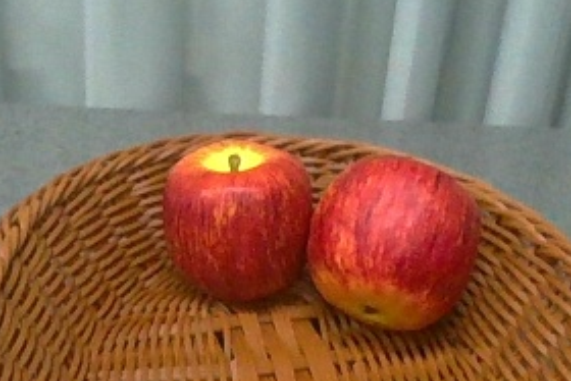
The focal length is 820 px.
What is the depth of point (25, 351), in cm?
30.1
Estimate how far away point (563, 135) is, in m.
0.639
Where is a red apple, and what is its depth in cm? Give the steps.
Pixel: (396, 223)
Edge pixels: (366, 320), (419, 161)
Apparent size = √((419 - 366)² + (320 - 161)²) = 168 px
Actual size ≈ 6.8 cm
Depth = focal length · actual size / apparent size = 820 · 6.8 / 168 = 33.2 cm
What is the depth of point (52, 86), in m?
0.704
